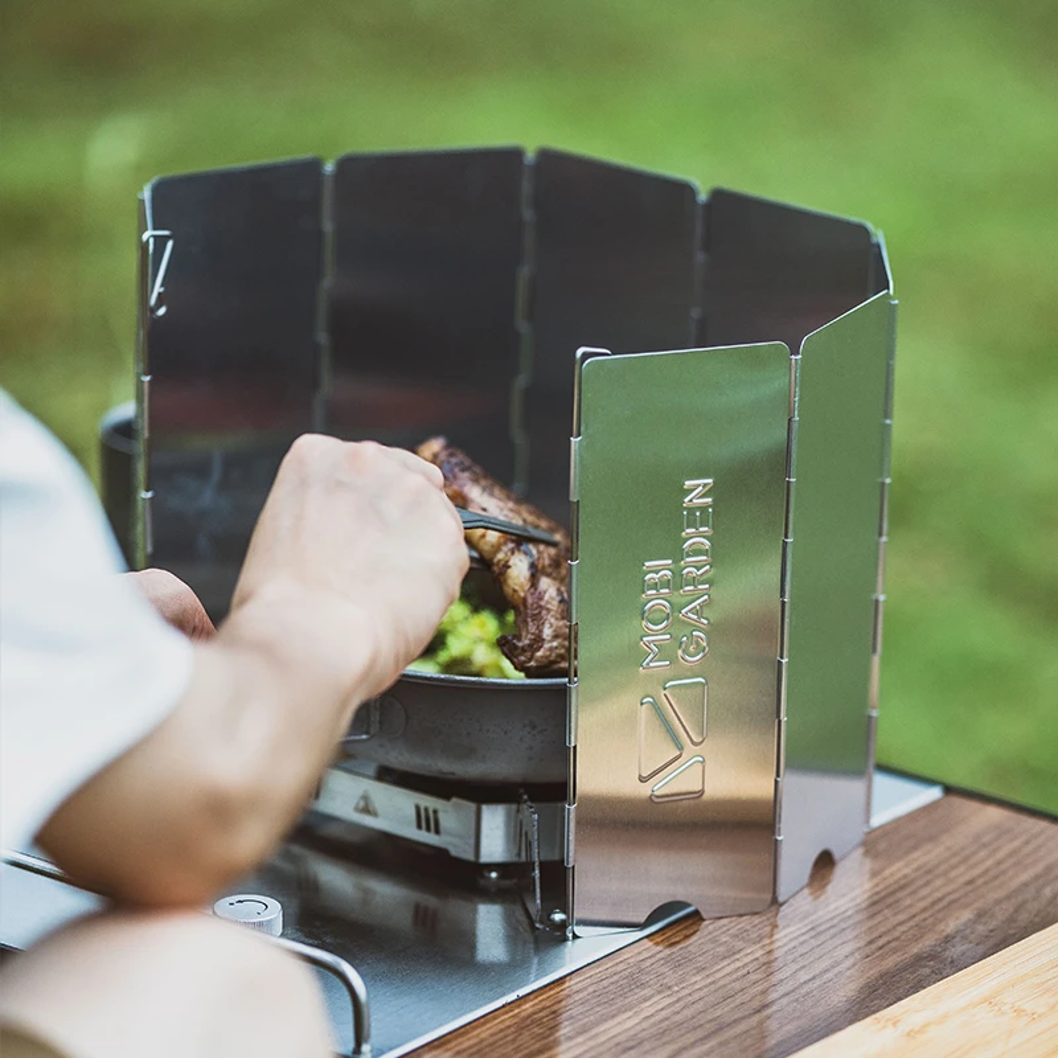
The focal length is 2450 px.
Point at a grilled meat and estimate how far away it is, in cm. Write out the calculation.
Pixel: (516, 562)
Edge pixels: (442, 438), (566, 671)
Span in the image = √((566 - 442)² + (671 - 438)²) = 264 px
Physical span ≈ 11.0 cm
Distance from the camera = focal length × physical span / span in the image = 2450 × 11.0 / 264 = 102.1 cm
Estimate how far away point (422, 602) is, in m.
0.77
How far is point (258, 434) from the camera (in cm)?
116.4
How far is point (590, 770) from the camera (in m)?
0.94
